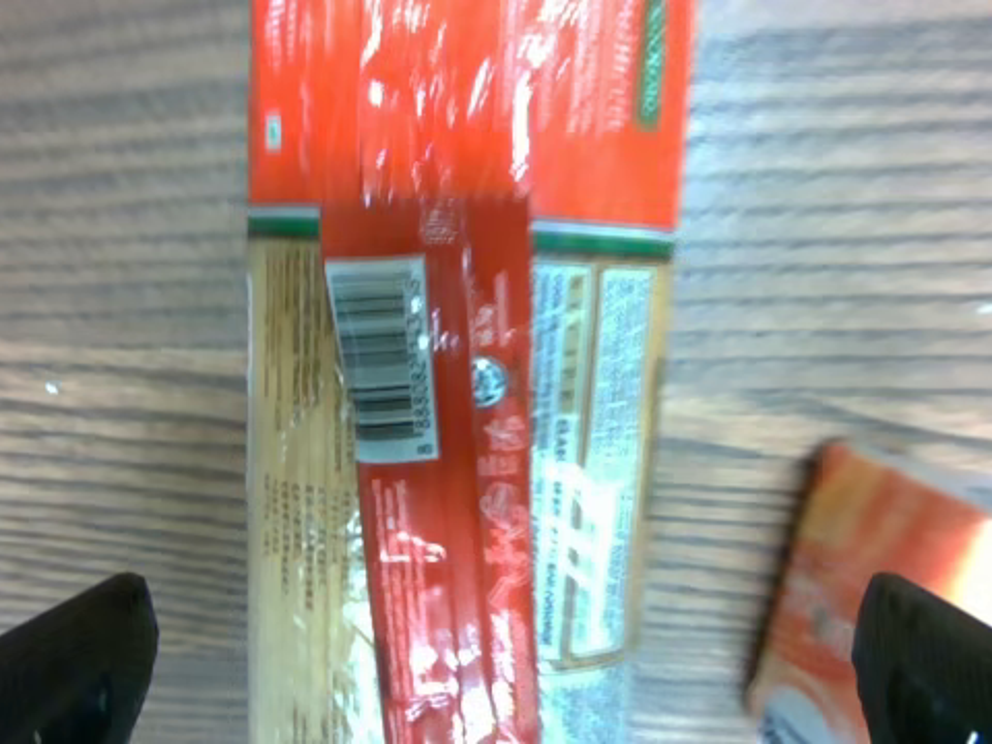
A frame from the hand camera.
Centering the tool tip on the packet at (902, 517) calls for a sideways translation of 7.9 centimeters to the right.
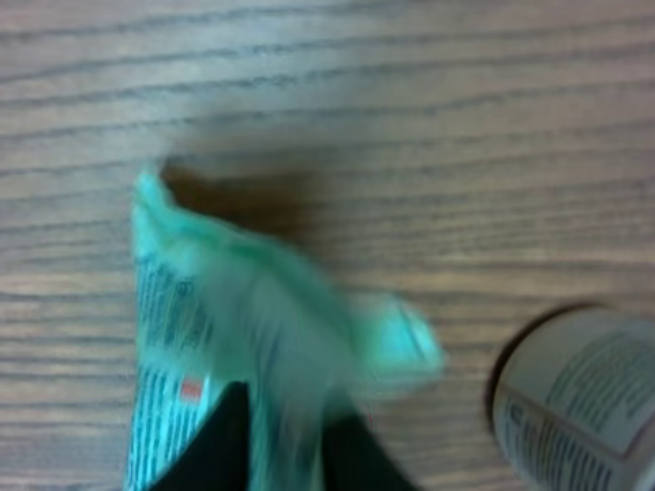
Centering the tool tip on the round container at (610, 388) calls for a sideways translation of 8.4 centimeters to the right.
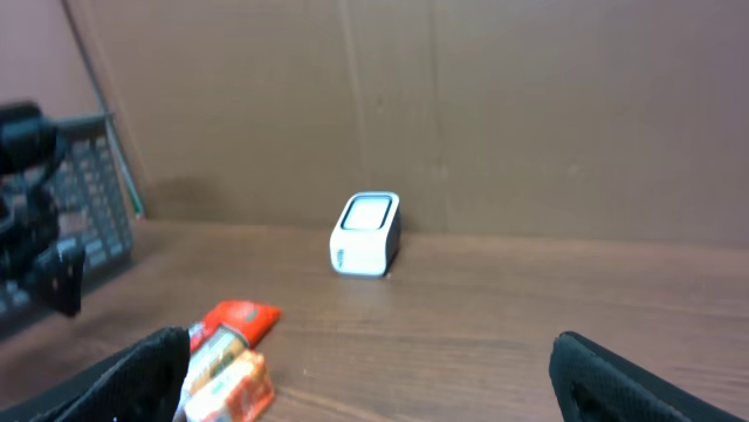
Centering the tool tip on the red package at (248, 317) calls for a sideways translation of 15.1 centimeters to the left.
